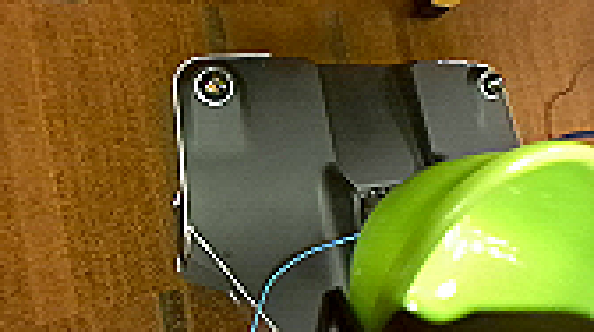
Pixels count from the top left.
Q1. Distance of pixel (295, 270) relative to the wooden floor at (79, 178)? Tell me briefly.
A1. Taking depth into account, the wooden floor at (79, 178) and pixel (295, 270) are 502 mm apart.

